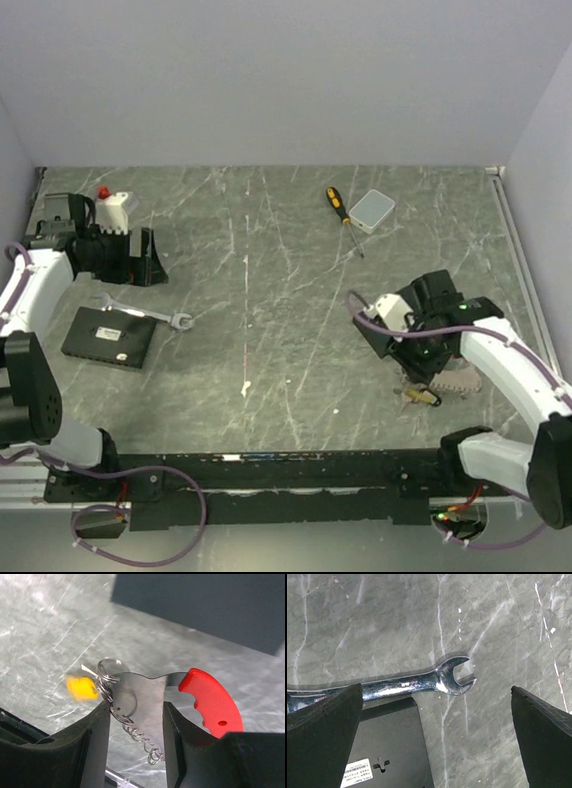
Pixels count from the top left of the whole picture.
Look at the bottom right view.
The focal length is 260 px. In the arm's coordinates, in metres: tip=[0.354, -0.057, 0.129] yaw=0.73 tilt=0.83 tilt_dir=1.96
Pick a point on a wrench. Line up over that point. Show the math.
Wrench: pixel (391, 686)
Spot straight below the gripper: (401, 664)
Gap right in the picture ~ -0.011 m
Gap up in the picture ~ -0.020 m
Picture right, in the arm's axes = (cos(yaw), sin(yaw)) = (cos(0.73), sin(0.73)) = (0.745, 0.667)
Picture up, in the arm's axes = (-sin(yaw), cos(yaw)) = (-0.667, 0.745)
Move = gap right * picture right + gap up * picture up = -0.011 * (0.745, 0.667) + (-0.020) * (-0.667, 0.745) = (0.005, -0.022) m
Goal = tip + move = (0.354, -0.057) + (0.005, -0.022) = (0.359, -0.079) m
Length of the move = sqrt(0.005**2 + (-0.022)**2) = 0.023 m
Already lined up (within 0.02 m)? 0.023 >= 0.02, so no
